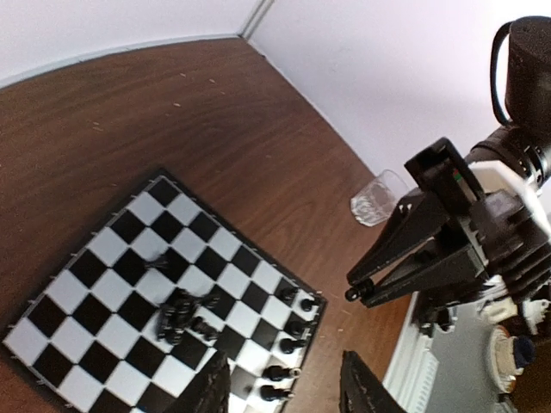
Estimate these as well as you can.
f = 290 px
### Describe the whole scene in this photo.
A checkered black and white game board lies on a dark brown wooden table, with several dark pieces on it. A black robotic hand reaches in from the right, near a clear glass, and dark gripper fingertips show at the bottom edge. Pale surfaces surround the table.

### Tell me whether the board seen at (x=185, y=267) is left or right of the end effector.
left

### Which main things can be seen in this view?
Checkered board, dark game pieces, robotic hand, clear glass, wooden table

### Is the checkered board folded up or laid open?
The checkered board is laid open and flat on the table.

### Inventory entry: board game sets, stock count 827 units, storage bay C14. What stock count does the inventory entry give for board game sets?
The entry gives a stock count of 827 units.

